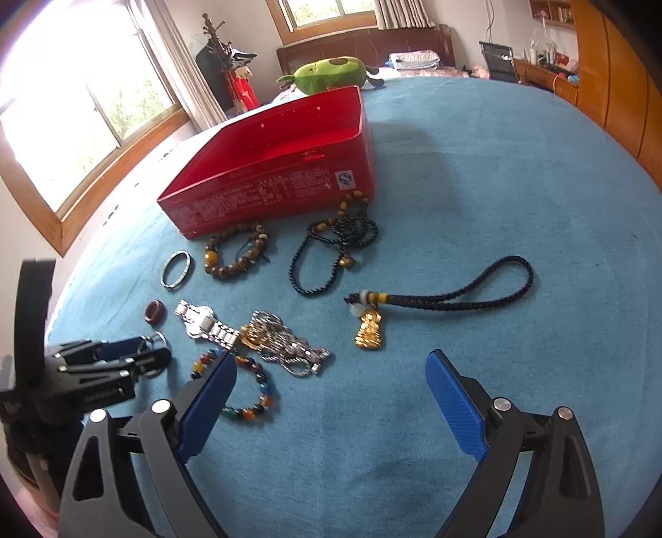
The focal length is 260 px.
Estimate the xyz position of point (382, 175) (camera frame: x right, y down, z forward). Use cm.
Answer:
(5.5, -11.3, 24.9)

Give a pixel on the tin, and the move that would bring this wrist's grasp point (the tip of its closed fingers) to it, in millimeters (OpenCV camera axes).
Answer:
(281,182), offset (-45, -126, 85)

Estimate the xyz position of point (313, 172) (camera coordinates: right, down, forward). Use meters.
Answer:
(-0.015, -0.094, 0.204)

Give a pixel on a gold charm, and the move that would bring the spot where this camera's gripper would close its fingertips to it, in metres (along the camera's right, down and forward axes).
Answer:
[369,330], offset (0.023, -0.006, 0.029)

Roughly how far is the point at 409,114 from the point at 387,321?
0.355 m

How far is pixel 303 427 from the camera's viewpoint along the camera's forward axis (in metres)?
0.136

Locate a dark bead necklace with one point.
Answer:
(315, 282)

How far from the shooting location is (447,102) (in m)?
0.344

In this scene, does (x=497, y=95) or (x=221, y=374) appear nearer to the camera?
(x=221, y=374)

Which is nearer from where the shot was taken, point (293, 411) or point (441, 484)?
point (441, 484)

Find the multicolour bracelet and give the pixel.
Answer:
(261, 408)

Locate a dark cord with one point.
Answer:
(428,302)

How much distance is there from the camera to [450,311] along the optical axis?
14.6 cm

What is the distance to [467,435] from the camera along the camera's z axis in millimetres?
65

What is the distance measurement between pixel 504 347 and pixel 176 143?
7.043 ft

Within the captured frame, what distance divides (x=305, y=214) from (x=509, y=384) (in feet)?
0.729

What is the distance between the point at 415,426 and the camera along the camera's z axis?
0.393ft

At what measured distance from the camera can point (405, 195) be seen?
8.76 inches

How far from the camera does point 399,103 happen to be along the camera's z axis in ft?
1.221

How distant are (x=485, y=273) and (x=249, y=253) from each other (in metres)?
0.193

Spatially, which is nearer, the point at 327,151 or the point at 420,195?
the point at 327,151

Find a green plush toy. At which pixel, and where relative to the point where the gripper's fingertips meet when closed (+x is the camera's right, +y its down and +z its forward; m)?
[331,75], offset (0.002, -0.521, 0.320)

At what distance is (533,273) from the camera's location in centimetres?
14.1
